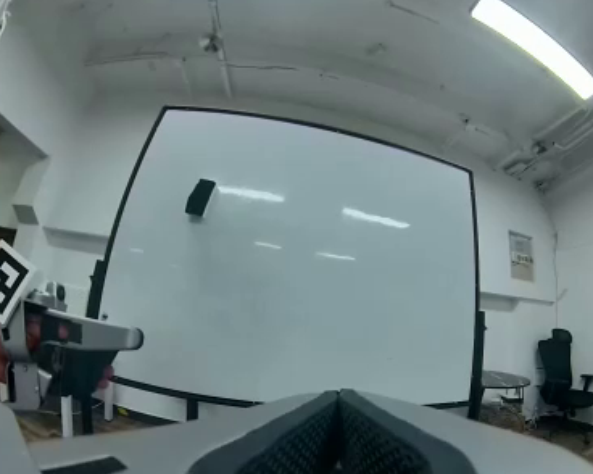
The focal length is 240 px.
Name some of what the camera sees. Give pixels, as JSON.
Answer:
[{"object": "office chair", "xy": [563, 381]}]

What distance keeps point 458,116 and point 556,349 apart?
112.17 inches

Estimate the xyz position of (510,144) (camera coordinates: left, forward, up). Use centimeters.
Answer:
(-241.6, 214.4, 119.0)

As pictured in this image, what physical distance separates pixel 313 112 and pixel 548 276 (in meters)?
3.563

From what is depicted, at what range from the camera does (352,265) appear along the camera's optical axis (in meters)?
0.719

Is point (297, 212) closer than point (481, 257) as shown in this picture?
Yes

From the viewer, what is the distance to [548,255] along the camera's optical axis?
2198 mm

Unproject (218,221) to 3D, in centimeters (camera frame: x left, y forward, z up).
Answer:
(23.6, 73.9, 4.8)

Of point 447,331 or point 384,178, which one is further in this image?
point 384,178

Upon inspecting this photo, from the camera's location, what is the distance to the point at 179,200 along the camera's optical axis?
755 millimetres

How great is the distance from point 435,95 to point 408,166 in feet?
6.632

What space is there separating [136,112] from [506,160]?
14.297 ft

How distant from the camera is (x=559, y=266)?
2084 millimetres

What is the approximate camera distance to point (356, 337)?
65.2cm

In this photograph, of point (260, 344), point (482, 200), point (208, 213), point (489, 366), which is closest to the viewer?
point (260, 344)

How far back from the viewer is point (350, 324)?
2.175 ft

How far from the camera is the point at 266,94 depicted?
251.2cm

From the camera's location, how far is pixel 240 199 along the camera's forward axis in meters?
0.765
